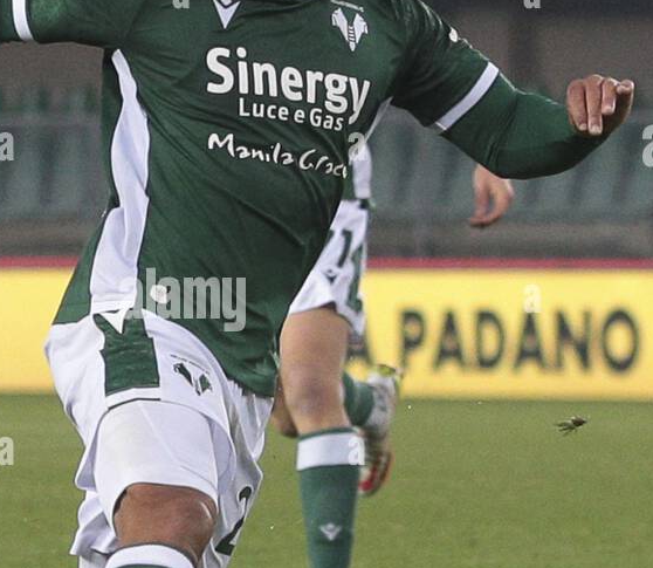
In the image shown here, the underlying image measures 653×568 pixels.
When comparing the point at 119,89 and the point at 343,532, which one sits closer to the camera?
the point at 119,89

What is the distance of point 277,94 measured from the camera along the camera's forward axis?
5.27 meters

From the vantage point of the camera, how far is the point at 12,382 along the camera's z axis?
62.7 feet

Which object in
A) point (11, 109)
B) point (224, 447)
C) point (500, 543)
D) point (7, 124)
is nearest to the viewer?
point (224, 447)

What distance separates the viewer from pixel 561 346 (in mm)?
18460

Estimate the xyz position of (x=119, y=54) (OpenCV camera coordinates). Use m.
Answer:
(-0.36, -0.41, 5.32)

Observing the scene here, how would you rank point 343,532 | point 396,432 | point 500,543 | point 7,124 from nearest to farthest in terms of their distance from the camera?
point 343,532 → point 500,543 → point 396,432 → point 7,124

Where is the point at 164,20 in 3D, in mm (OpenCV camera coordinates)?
(-285, -462, 5294)

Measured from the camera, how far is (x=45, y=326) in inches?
739

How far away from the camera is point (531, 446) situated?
617 inches

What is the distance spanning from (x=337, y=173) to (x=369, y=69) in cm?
19

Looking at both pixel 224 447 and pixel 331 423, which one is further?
pixel 331 423

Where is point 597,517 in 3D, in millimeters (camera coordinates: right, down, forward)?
(1096, 944, 12251)

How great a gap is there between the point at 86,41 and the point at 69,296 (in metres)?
0.47

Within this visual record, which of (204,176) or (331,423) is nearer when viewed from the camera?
(204,176)

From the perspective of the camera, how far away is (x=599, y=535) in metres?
11.5

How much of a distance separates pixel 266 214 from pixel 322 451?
3.25 m

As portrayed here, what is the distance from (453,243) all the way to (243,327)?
616 inches

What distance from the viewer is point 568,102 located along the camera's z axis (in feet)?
17.7

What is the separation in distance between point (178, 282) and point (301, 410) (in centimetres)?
333

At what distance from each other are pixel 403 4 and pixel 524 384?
13.0 metres

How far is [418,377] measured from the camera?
18.5 metres

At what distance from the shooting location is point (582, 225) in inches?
838
